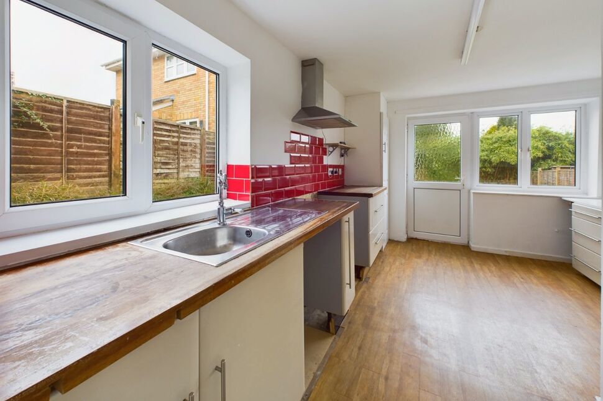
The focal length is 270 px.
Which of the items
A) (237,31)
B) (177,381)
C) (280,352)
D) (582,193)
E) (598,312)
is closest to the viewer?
(177,381)

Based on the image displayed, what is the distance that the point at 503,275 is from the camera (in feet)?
10.2

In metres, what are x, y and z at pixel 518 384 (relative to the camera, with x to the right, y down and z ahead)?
(1.25, 1.06, 1.54)

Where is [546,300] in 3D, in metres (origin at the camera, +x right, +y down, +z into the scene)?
(2.30, 0.94, 2.54)

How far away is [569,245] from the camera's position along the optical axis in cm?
354

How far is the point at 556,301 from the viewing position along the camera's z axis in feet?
8.19

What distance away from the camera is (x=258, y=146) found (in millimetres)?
2082

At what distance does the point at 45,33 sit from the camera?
113cm

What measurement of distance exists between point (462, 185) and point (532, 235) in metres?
1.12

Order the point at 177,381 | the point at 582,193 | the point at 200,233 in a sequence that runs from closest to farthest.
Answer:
the point at 177,381 → the point at 200,233 → the point at 582,193

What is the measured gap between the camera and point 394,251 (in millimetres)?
4027

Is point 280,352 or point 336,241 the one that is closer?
point 280,352

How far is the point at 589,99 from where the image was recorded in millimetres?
3418

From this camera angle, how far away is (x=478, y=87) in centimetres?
364

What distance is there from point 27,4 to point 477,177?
5.02 metres

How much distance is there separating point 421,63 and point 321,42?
46.5 inches

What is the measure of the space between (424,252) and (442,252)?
29 cm

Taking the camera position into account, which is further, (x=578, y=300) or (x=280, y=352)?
(x=578, y=300)

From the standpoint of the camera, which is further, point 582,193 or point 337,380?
point 582,193

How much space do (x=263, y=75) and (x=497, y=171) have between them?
3.88m

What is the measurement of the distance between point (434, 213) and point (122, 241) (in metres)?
4.51

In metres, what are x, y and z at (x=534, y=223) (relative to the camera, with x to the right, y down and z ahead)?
(3.19, 0.32, 3.68)

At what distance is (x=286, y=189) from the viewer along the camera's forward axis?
2.47m
